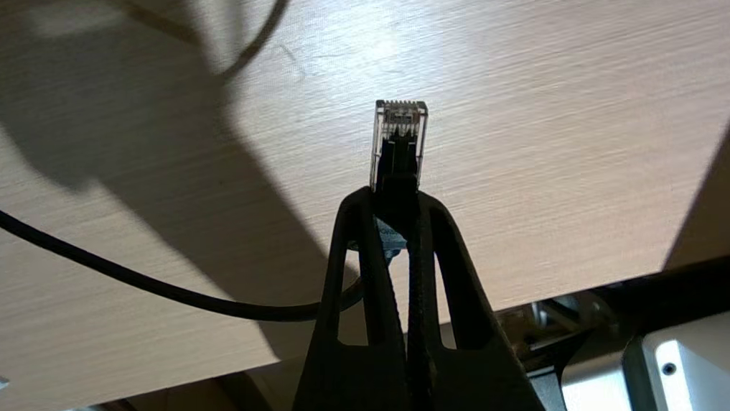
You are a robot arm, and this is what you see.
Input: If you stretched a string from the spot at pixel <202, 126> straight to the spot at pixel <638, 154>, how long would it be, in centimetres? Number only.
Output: 24.9
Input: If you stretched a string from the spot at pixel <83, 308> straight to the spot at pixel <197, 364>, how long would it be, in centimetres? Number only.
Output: 8.8
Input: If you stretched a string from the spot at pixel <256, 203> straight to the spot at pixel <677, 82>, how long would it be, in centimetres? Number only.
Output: 24.1
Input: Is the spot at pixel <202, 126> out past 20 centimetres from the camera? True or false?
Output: True.
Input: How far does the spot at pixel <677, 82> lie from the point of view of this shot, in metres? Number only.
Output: 0.256
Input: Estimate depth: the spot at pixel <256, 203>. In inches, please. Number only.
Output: 10.8
